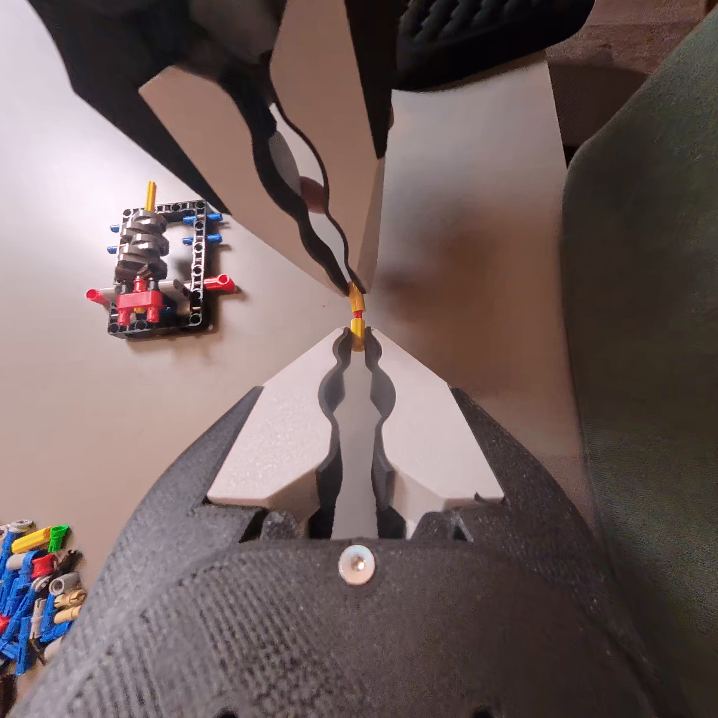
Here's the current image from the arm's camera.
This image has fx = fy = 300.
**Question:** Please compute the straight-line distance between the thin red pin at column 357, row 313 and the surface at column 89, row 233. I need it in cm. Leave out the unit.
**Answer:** 19.7

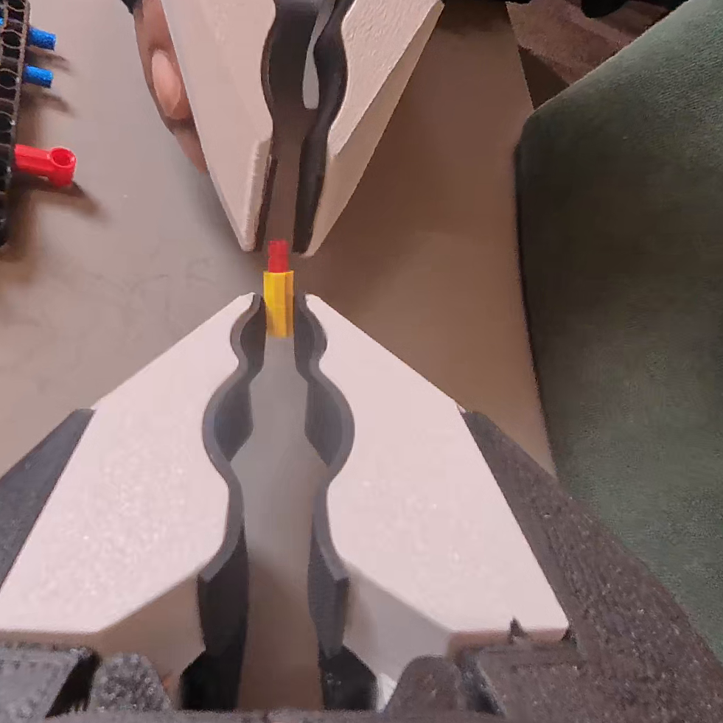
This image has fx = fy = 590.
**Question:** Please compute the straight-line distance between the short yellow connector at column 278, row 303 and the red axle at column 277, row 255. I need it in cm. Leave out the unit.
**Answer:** 1.2

